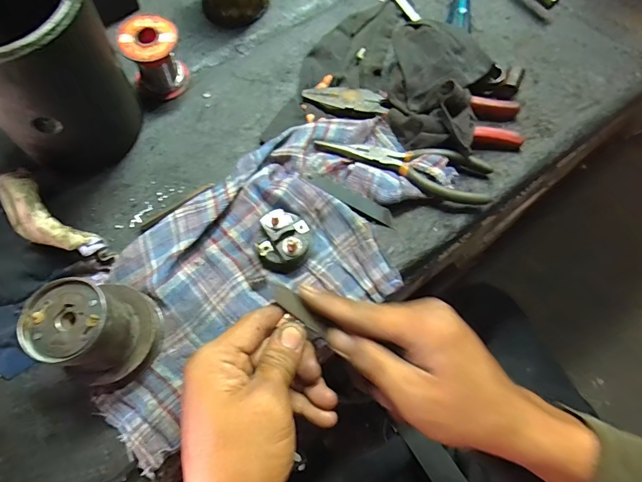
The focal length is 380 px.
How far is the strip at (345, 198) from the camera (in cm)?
32.9
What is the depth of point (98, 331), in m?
0.23
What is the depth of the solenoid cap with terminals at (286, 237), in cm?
30.3
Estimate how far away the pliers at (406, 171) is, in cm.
33.5
